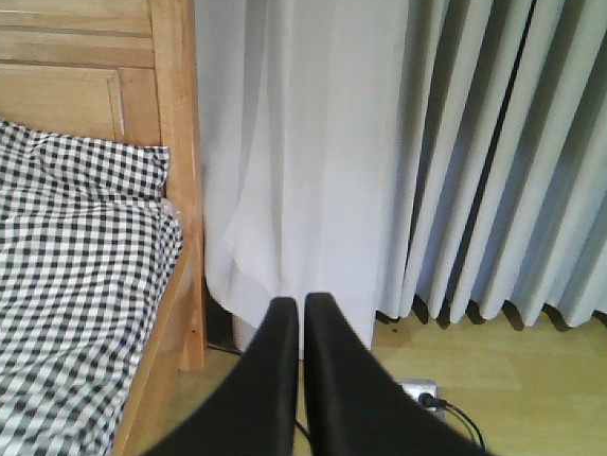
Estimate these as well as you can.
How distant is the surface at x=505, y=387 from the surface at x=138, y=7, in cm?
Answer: Roughly 117.0 centimeters
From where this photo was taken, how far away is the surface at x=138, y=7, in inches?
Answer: Roughly 33.5 inches
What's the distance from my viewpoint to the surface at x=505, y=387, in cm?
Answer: Roughly 132.9 centimeters
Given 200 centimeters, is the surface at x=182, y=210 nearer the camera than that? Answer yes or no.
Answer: Yes
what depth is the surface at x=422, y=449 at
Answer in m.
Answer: Roughly 0.066 meters
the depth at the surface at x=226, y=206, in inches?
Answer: Roughly 44.1 inches
